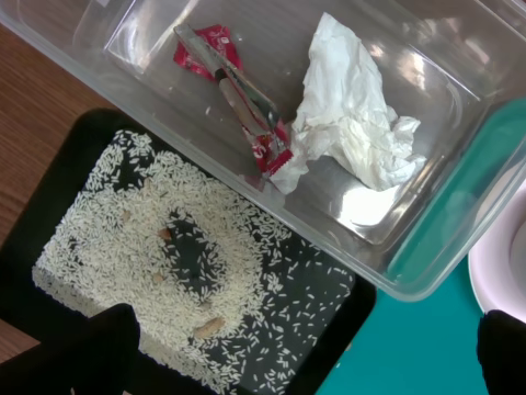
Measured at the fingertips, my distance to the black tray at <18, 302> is 341 mm.
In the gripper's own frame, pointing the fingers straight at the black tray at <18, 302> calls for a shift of 259 mm to the left and 147 mm down.
